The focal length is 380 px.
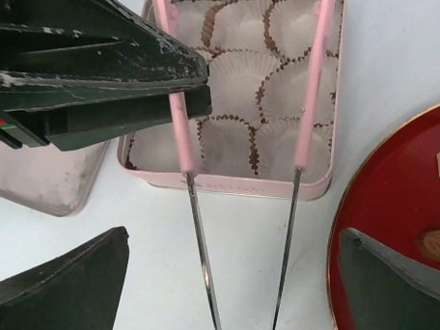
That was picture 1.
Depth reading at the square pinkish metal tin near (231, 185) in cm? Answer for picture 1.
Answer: 31.5
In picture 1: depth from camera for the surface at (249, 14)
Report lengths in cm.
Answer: 36.9
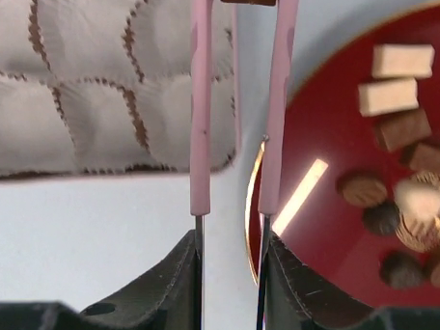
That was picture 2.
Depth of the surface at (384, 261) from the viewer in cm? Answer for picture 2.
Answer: 29.6
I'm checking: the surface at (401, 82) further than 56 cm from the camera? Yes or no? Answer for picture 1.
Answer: no
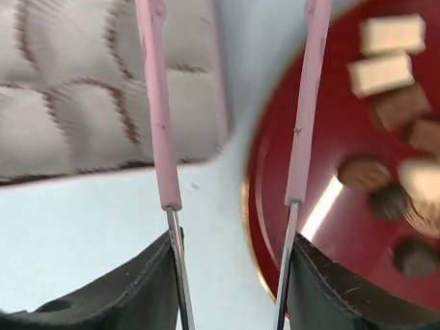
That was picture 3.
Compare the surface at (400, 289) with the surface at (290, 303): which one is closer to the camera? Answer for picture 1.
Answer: surface at (400, 289)
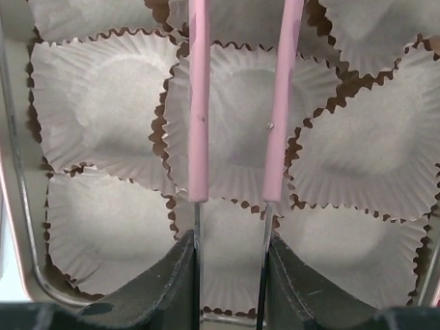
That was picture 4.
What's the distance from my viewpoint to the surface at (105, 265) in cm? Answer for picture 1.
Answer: 12.3
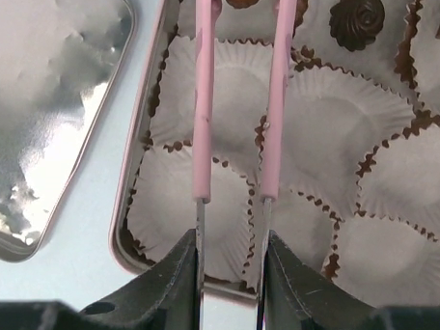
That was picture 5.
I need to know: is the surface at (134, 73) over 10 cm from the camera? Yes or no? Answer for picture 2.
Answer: yes
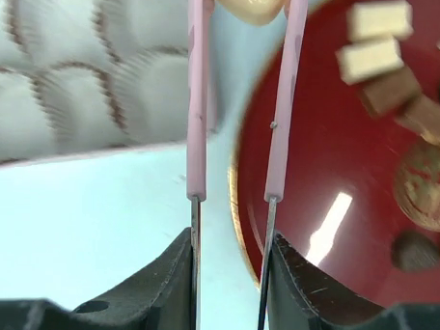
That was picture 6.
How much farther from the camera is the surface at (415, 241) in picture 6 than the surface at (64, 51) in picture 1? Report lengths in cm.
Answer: 10.3
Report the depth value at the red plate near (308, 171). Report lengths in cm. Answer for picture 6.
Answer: 27.0
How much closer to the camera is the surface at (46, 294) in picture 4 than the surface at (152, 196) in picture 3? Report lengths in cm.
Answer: 11.5
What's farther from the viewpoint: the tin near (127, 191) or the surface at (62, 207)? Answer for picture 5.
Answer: surface at (62, 207)
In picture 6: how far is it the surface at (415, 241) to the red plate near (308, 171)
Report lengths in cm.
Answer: 8.9
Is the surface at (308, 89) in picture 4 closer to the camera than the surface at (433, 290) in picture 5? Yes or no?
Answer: yes
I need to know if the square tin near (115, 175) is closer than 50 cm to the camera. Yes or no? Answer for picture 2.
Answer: yes
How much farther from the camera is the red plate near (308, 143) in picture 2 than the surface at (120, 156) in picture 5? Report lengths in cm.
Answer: 4.2
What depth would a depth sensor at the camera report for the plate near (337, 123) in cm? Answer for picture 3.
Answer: 26.9
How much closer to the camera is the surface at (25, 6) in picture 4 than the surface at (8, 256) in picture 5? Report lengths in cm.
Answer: 8.6
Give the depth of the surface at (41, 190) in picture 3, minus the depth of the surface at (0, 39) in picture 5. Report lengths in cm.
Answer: 7.2
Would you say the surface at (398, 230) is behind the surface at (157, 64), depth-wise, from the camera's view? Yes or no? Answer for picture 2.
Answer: yes
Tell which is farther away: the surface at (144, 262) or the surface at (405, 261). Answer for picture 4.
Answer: surface at (144, 262)
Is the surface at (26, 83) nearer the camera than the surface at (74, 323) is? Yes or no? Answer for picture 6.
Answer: no
